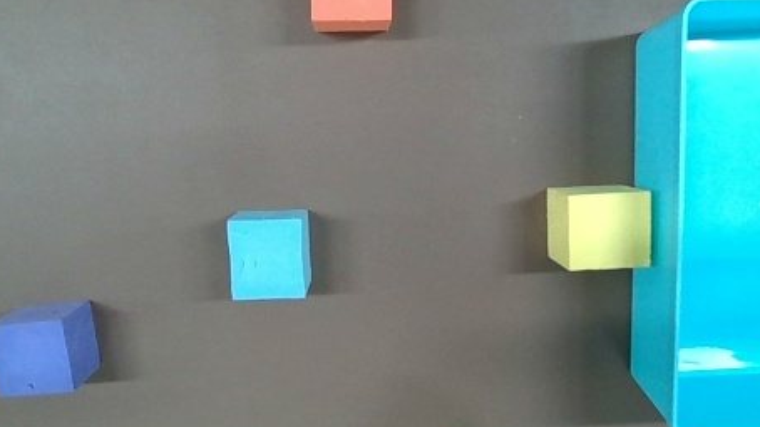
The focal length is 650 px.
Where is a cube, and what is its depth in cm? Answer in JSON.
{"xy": [598, 223], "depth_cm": 49.2}
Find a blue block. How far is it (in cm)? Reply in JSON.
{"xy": [44, 345], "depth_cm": 50.7}
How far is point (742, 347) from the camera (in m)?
0.566
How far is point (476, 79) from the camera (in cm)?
53.3
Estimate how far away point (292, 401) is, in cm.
57.7
